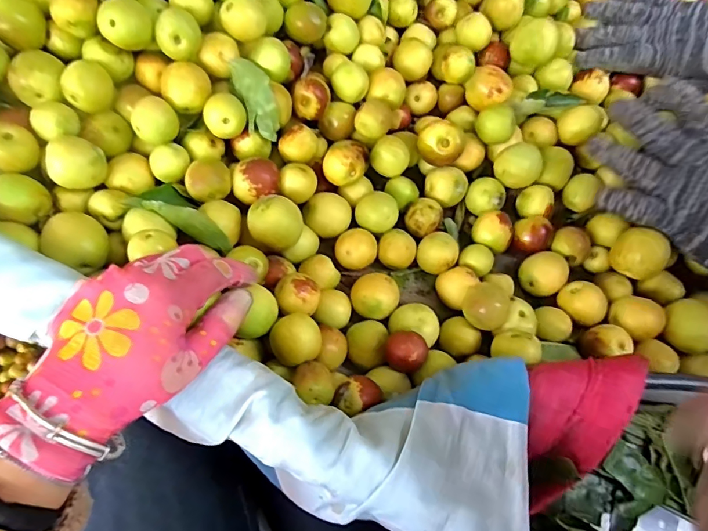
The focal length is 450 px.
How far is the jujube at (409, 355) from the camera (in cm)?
33.1
